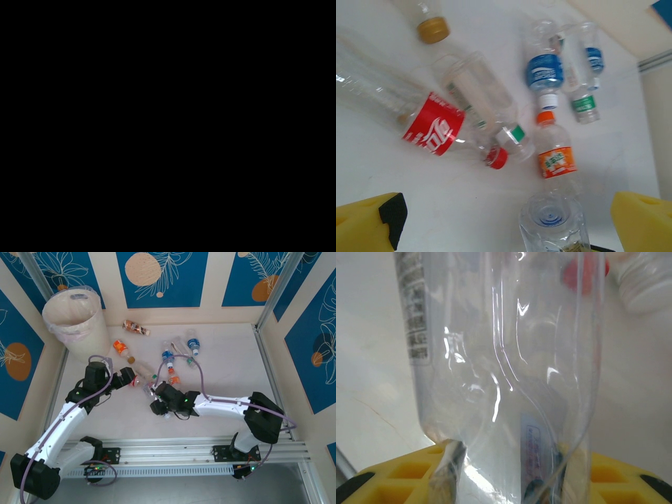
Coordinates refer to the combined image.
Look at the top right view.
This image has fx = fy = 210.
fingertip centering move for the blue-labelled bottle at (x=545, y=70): right 65 millimetres, then up 4 millimetres
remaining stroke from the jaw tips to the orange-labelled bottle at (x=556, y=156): 206 millimetres
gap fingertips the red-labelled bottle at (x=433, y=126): 143 millimetres
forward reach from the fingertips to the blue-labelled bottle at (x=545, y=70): 285 millimetres
